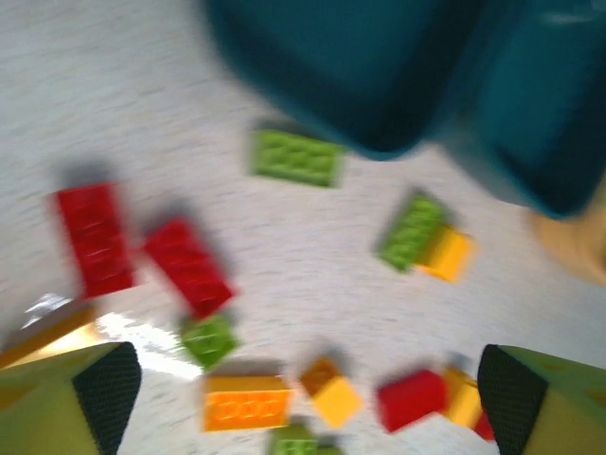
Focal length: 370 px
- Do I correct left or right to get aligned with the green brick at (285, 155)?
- Pretty sure it's left.
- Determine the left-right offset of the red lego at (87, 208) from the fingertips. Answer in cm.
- From here, 12.5 cm left.
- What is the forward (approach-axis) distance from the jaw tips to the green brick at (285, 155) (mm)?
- Approx. 181 mm.
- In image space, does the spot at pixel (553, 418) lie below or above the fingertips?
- The spot at pixel (553, 418) appears below the fingertips in the camera image.
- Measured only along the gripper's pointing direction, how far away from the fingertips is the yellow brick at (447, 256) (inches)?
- That'd be 7.4 in.
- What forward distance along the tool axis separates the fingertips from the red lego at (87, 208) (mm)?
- 119 mm.
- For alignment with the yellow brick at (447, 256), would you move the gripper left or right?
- That's right.
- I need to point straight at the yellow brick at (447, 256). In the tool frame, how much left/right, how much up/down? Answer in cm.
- It's 11.2 cm right and 8.4 cm down.
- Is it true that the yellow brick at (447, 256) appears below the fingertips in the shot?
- No.
